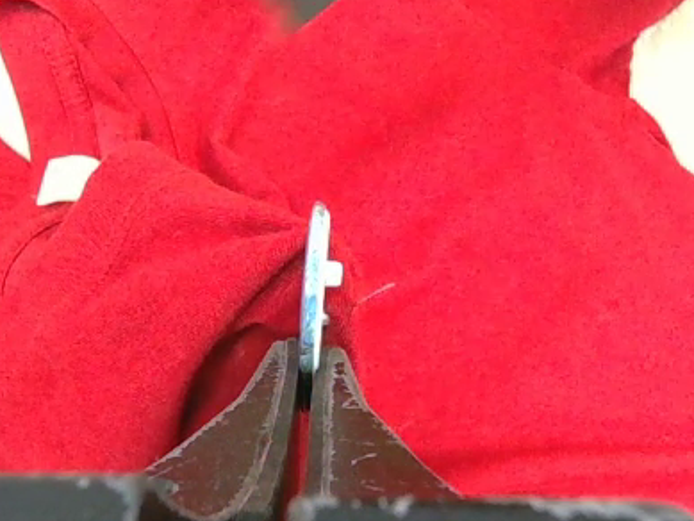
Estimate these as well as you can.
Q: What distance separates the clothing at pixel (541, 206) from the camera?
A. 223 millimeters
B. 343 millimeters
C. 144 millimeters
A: B.
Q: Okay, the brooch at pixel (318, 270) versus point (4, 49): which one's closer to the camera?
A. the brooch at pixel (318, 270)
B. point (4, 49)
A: A.
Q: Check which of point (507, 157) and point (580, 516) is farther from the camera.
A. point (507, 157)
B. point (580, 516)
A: A.
